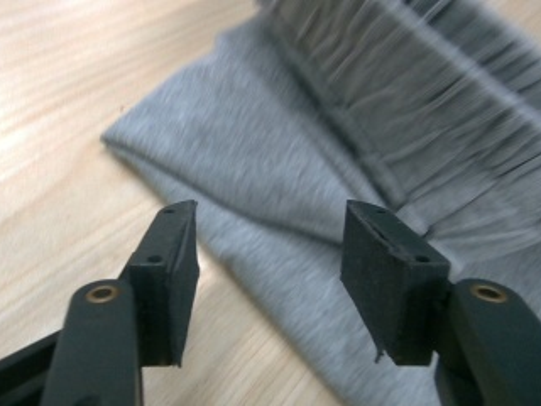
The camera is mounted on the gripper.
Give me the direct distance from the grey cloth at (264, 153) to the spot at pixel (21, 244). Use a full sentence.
Taking depth into account, the grey cloth at (264, 153) and the spot at pixel (21, 244) are 10.2 centimetres apart.
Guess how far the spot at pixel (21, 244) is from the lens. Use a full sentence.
From the look of it, the spot at pixel (21, 244) is 12.6 centimetres from the camera.
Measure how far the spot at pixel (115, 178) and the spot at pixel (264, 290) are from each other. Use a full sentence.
As the crow flies, the spot at pixel (115, 178) to the spot at pixel (264, 290) is 7.7 centimetres.
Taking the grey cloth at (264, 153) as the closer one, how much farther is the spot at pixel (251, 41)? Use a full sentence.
With the grey cloth at (264, 153) set to zero depth, the spot at pixel (251, 41) sits at 4.1 centimetres.
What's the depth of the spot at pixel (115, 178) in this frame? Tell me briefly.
The spot at pixel (115, 178) sits 15.0 centimetres from the camera.
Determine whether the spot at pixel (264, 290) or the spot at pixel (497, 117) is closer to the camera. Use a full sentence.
The spot at pixel (264, 290) and the spot at pixel (497, 117) differ in depth, and the closer of them is the spot at pixel (264, 290).
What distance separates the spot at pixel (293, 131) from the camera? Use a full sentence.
The spot at pixel (293, 131) lies at roughly 17.5 centimetres from the camera.
